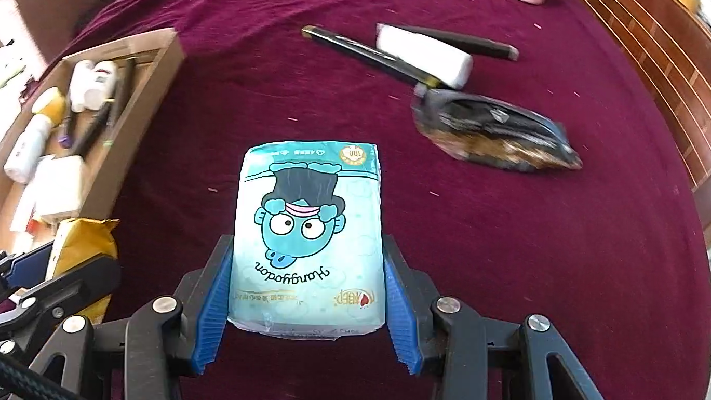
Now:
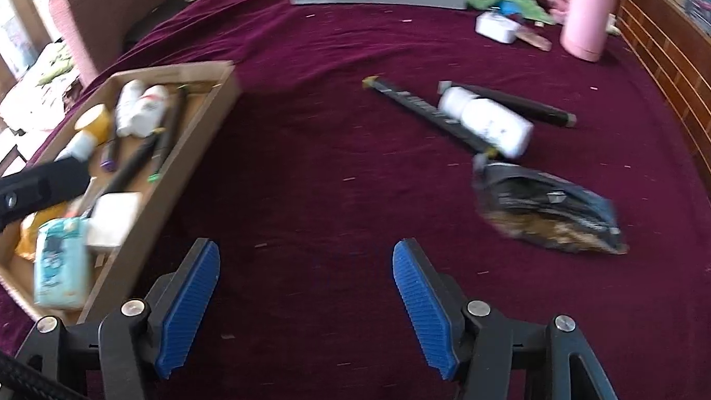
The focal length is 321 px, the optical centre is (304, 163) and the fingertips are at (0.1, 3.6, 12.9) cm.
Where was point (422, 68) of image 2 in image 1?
[361, 16]
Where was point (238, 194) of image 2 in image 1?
[187, 147]
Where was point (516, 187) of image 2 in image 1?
[459, 110]
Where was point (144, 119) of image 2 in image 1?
[96, 93]
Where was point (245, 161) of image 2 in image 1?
[192, 117]
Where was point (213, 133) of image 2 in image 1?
[161, 96]
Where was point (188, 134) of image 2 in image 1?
[136, 99]
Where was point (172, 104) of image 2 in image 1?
[121, 76]
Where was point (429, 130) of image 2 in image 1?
[369, 68]
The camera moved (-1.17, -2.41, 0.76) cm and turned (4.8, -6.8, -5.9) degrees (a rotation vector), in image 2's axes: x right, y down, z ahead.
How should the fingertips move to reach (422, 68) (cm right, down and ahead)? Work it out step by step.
In image 1: (361, 16)
Lens distortion: too large to triangulate
Depth ≈ 31.9 cm
Right of the camera ≈ 12.7 cm
Down from the camera ≈ -10.2 cm
From the fingertips = (right, down, depth) − fingertips = (12.7, -10.2, 31.9) − (0.1, 3.6, 12.9) = (12.6, -13.8, 19.0) cm
Between the fingers? no
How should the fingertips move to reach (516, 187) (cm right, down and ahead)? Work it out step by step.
In image 1: (459, 110)
Lens distortion: too large to triangulate
Depth ≈ 17.1 cm
Right of the camera ≈ 13.5 cm
Down from the camera ≈ 1.5 cm
From the fingertips = (right, down, depth) − fingertips = (13.5, 1.5, 17.1) − (0.1, 3.6, 12.9) = (13.4, -2.1, 4.2) cm
Between the fingers? no
